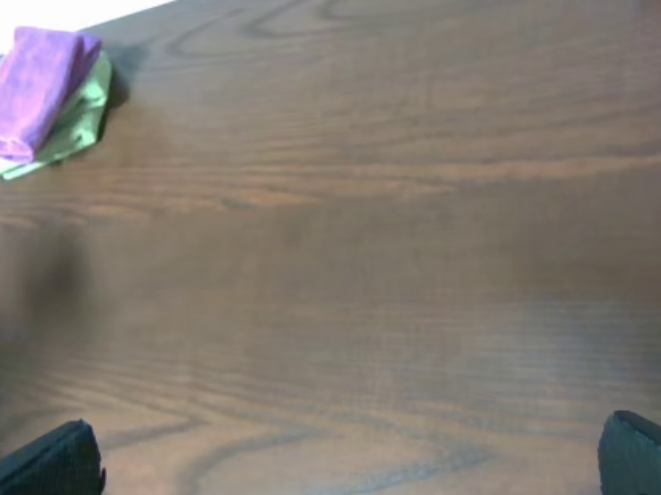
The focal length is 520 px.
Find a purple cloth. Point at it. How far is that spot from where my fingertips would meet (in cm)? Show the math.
Where the fingertips would meet: at (336, 458), depth ≈ 9.5 cm
Purple cloth: at (46, 64), depth ≈ 54.9 cm
Forward = object depth - fingertip depth = 54.9 - 9.5 = 45.4 cm
Right of the fingertips ≈ -31.2 cm
Down from the fingertips ≈ -25.4 cm
Straight-line distance = √(forward² + right² + down²) = √(45.4² + (-31.2)² + (-25.4)²) = 60.7 cm
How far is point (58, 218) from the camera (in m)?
0.549
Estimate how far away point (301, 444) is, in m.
0.329
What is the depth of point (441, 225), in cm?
36.3
